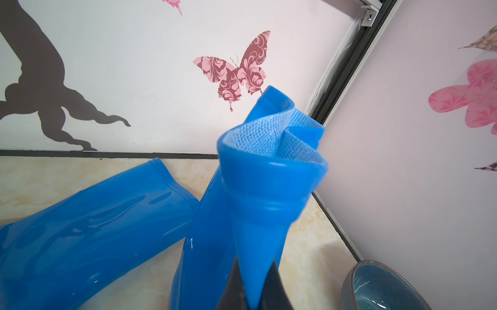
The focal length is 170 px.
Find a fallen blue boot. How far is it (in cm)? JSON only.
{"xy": [93, 227], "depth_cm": 23.5}
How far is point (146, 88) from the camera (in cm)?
36.3
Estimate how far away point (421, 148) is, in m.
0.350
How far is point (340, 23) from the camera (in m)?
0.425
